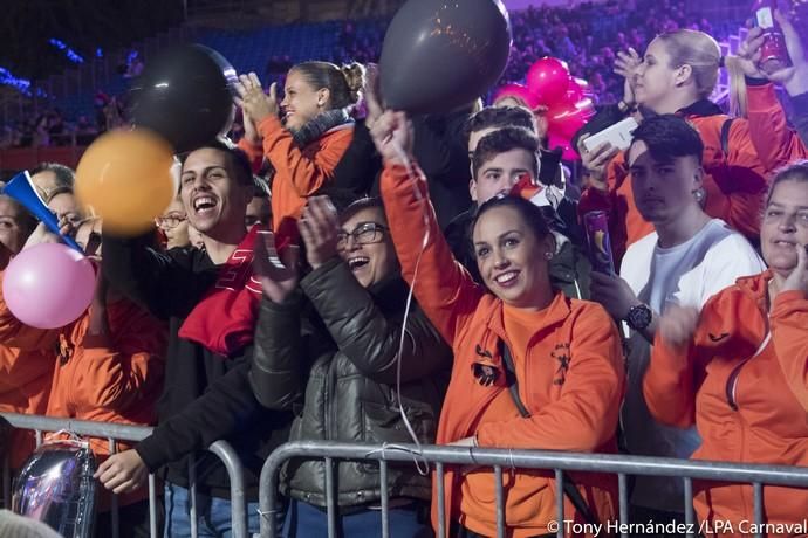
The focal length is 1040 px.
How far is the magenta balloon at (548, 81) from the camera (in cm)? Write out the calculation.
Edge pixels: (548, 57), (548, 107)
Real span ≈ 23.4 cm
Span in pixels = 107 - 57 = 50 px
Depth = focal length · real span / span in pixels = 1040 · 23.4 / 50 = 486.7 cm
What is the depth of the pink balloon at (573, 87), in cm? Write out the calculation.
Edge pixels: (572, 76), (572, 102)
Real span ≈ 12.5 cm
Span in pixels = 102 - 76 = 26 px
Depth = focal length · real span / span in pixels = 1040 · 12.5 / 26 = 500.0 cm
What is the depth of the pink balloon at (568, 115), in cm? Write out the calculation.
Edge pixels: (548, 132), (593, 103)
Real span ≈ 24.7 cm
Span in pixels = √((593 - 548)² + (132 - 103)²) = 54 px
Depth = focal length · real span / span in pixels = 1040 · 24.7 / 54 = 475.7 cm
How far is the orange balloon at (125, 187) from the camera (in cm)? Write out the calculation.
Edge pixels: (125, 127), (125, 234)
Real span ≈ 30.0 cm
Span in pixels = 234 - 127 = 107 px
Depth = focal length · real span / span in pixels = 1040 · 30.0 / 107 = 291.6 cm
